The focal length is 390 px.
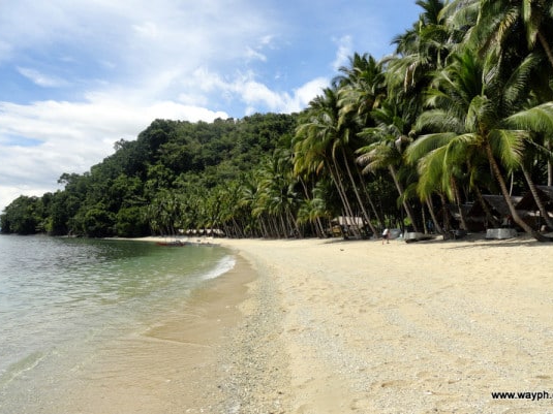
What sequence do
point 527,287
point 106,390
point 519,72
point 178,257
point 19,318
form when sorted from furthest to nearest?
1. point 178,257
2. point 519,72
3. point 19,318
4. point 527,287
5. point 106,390

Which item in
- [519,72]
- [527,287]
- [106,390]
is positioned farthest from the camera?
[519,72]

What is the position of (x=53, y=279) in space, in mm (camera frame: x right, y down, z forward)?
(-10791, 3498, 18681)

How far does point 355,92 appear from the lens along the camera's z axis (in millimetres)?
28697

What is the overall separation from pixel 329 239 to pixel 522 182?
57.4ft

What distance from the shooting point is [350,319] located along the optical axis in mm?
7061

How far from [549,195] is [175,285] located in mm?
20762

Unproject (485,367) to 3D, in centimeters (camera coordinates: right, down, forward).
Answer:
(231, 178, 425)

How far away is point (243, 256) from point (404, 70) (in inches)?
664

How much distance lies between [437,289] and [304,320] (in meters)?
3.49

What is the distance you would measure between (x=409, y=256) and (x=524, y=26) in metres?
10.2

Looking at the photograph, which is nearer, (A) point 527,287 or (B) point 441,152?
(A) point 527,287

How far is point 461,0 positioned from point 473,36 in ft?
13.5

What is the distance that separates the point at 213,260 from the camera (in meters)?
27.2

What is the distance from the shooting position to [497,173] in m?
16.0

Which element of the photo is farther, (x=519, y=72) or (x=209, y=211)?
(x=209, y=211)

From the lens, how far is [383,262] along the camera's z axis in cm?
1528

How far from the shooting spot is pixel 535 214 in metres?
25.9

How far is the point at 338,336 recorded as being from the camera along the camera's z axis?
615cm

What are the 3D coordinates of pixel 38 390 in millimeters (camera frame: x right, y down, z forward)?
(-3203, 2479, 5209)

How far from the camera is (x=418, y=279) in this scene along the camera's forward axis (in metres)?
10.6

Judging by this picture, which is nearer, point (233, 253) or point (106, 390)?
point (106, 390)

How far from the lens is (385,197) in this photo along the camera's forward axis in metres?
37.4
